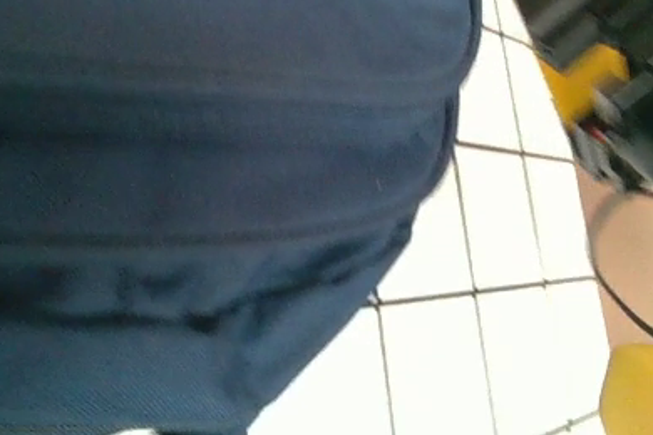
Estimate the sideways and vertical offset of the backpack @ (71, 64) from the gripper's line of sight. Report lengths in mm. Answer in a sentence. The end effector points straight at the backpack @ (71, 64) after shifting 42 millimetres left and 25 millimetres up.
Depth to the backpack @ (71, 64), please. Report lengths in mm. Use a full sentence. The distance between the camera and the backpack @ (71, 64) comes out to 136 millimetres.
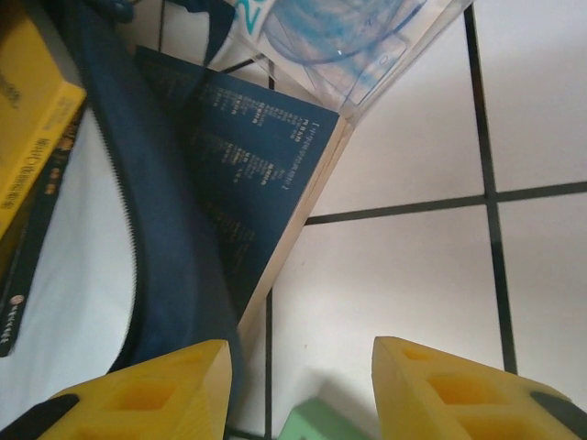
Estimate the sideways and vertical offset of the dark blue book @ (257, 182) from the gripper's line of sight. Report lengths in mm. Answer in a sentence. The end effector points straight at the dark blue book @ (257, 182) after shifting 20 millimetres left and 11 millimetres up.
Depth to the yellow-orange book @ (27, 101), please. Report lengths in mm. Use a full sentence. The distance between the camera and the yellow-orange book @ (27, 101) comes out to 204 millimetres.
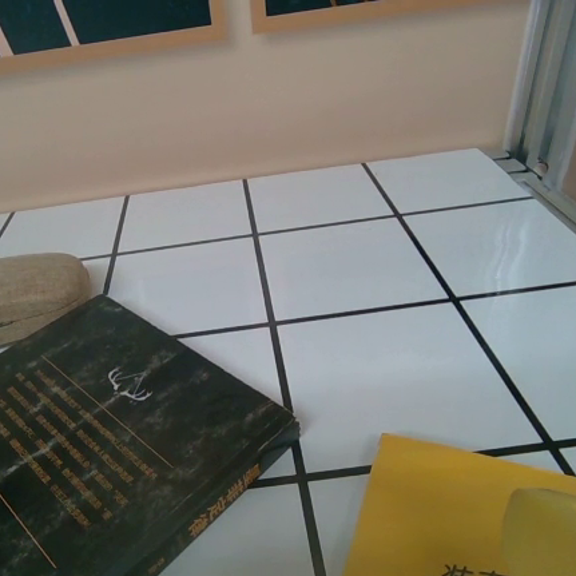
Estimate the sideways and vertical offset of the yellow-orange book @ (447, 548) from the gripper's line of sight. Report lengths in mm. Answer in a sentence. The end effector points straight at the yellow-orange book @ (447, 548) after shifting 66 millimetres right and 65 millimetres down.
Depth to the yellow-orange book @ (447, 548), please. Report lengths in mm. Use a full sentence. The distance between the camera and the yellow-orange book @ (447, 548) comes out to 167 millimetres.
